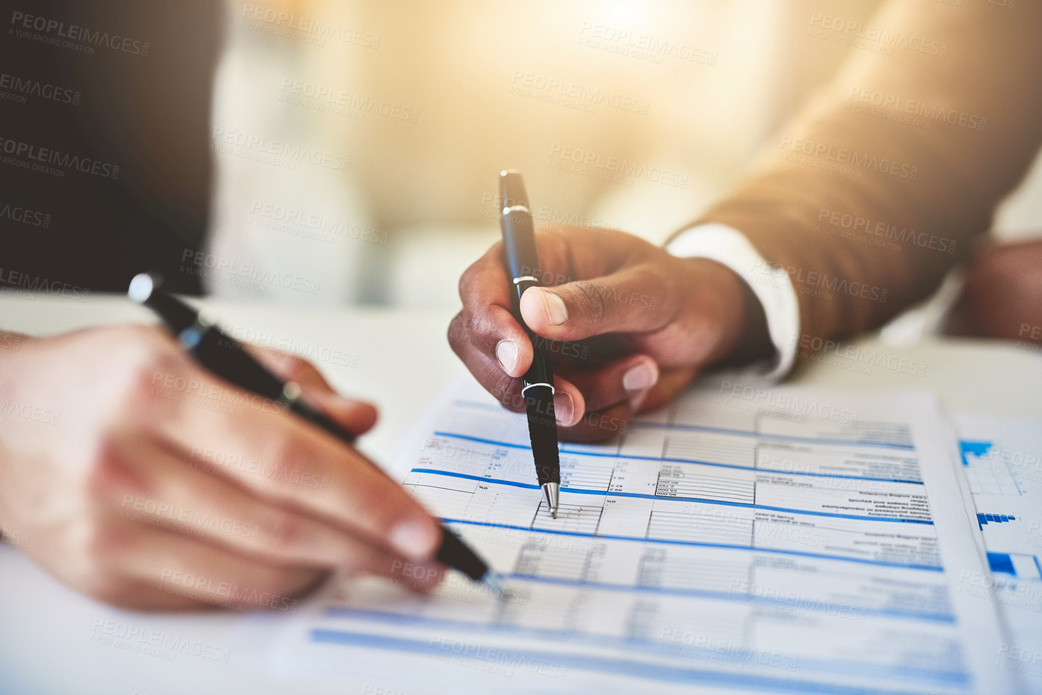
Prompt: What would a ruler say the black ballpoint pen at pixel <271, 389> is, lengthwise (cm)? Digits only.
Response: 12.4

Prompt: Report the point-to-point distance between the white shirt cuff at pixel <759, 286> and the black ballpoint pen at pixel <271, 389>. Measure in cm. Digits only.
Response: 24.0

